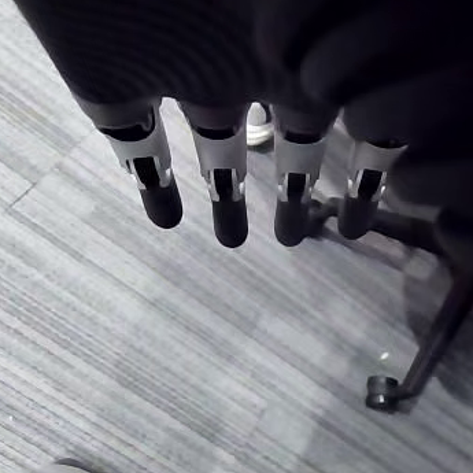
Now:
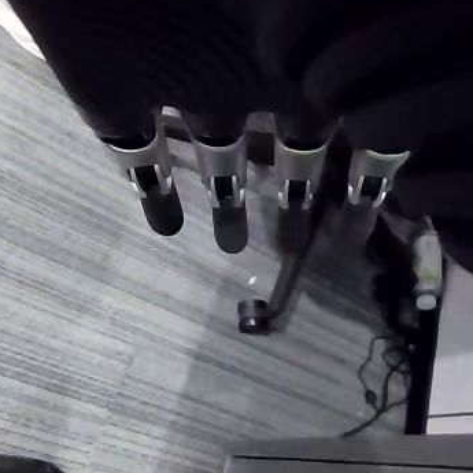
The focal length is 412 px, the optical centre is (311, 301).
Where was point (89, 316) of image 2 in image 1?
[235, 366]
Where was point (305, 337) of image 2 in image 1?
[430, 424]
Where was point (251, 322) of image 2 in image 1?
[380, 399]
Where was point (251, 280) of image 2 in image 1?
[383, 356]
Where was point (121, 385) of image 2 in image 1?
[249, 437]
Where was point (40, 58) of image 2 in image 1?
hidden
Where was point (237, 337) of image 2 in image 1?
[361, 410]
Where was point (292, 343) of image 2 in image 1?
[417, 427]
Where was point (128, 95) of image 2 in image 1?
on the gripper
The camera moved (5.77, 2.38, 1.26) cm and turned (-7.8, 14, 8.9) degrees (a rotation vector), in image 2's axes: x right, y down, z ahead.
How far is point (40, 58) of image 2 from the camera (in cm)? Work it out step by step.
Same point in image 1: hidden, so can't triangulate
Depth by eye ≈ 65.0 cm
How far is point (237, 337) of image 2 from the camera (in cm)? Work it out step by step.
Same point in image 1: (361, 410)
Lens distortion: small
Without the rotation = (361, 410) rotated by (7.8, -14, -8.9) degrees = (272, 350)
Shift in x = 272 - 237 = 35 px
Pixels from centre = 272 - 311 = -39 px
Depth = (focal length * move right - pixels from centre * move ahead) / shift = (412 * 5.77 - (-39) * 1.26) / 35 = (2377.24 - (-49.14)) / 35 = 2426.38 / 35 = 69.3 cm
